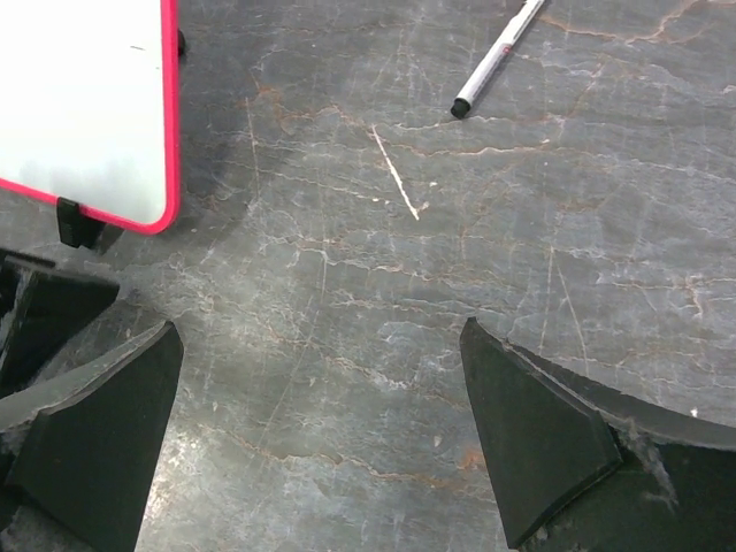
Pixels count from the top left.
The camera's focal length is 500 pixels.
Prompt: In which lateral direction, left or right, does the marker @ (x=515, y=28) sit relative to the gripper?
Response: Hmm, right.

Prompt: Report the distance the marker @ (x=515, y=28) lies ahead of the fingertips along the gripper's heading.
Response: 22.5 cm.

